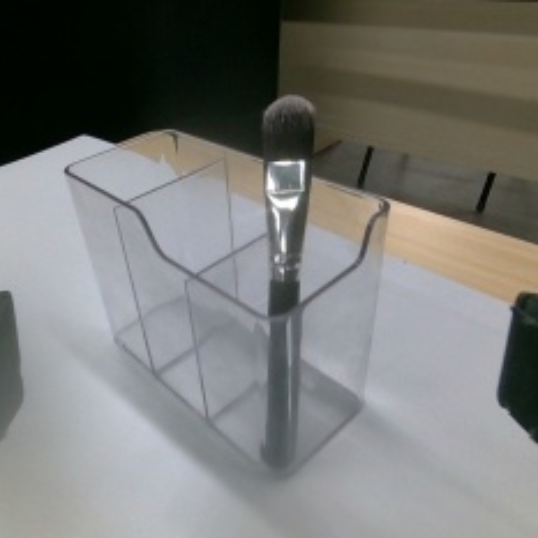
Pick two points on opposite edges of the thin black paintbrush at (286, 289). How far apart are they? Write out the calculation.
Actual span ≈ 14.1 cm
Edges: (286, 465), (288, 95)
Span in pixels = sqrt((288 - 286)^2 + (465 - 95)^2) = 370 px
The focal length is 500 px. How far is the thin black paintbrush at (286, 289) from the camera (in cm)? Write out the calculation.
Distance from the camera = focal length * actual span / span in pixels = 500 * 14.1 / 370 = 19.1 cm
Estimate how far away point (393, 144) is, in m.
1.426
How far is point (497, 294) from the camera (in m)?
0.308
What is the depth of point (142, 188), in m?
0.243
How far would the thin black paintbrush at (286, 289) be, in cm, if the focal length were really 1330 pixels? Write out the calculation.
Distance from the camera = focal length * actual span / span in pixels = 1330 * 14.1 / 370 = 50.7 cm
